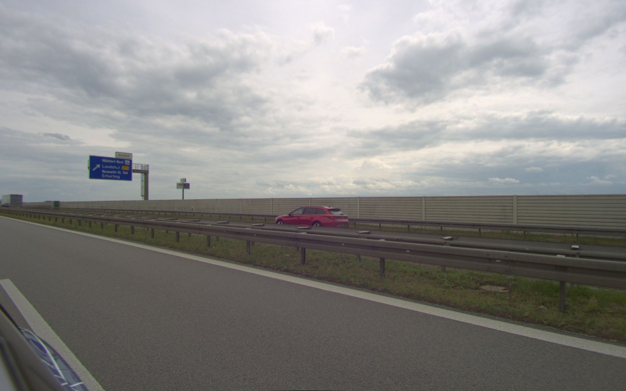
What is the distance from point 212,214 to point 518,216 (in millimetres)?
30764

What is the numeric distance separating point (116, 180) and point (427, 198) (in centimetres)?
4934

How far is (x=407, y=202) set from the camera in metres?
21.4

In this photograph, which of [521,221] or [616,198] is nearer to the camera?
[616,198]

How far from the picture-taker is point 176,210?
44455 millimetres

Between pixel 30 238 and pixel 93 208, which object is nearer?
pixel 30 238

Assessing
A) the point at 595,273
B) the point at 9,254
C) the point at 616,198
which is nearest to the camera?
the point at 595,273

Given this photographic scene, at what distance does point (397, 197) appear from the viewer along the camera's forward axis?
21980 millimetres

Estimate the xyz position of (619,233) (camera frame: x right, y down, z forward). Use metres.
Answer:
(12.70, 1.54, 13.26)

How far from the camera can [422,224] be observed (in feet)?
61.9

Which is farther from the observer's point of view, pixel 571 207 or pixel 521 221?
pixel 521 221

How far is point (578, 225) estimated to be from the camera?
15.5m

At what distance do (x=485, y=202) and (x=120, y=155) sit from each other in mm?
53110

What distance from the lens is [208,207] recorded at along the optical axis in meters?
38.9

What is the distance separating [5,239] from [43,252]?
5.91 metres

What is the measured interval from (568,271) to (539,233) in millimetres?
15128

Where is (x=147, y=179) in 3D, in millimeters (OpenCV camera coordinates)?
(-27230, -2470, 55306)

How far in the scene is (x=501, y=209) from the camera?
17.7 meters

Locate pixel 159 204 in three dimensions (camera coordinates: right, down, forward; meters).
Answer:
(-21.83, 1.45, 47.89)

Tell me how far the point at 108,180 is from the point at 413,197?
159 ft

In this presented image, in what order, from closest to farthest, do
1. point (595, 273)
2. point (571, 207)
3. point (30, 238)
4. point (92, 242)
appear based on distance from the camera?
point (595, 273) → point (92, 242) → point (30, 238) → point (571, 207)

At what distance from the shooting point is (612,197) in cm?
1469

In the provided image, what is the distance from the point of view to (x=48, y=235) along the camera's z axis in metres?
14.9
